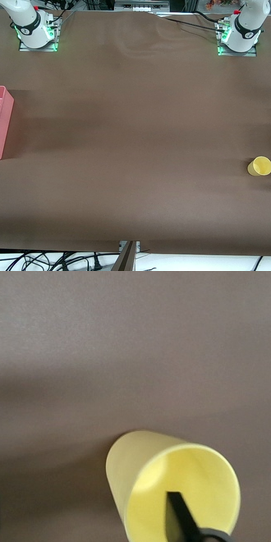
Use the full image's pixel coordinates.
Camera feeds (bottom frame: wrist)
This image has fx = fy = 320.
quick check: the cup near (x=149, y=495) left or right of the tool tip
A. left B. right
B
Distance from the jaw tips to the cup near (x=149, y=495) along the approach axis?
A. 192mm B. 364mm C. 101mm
C
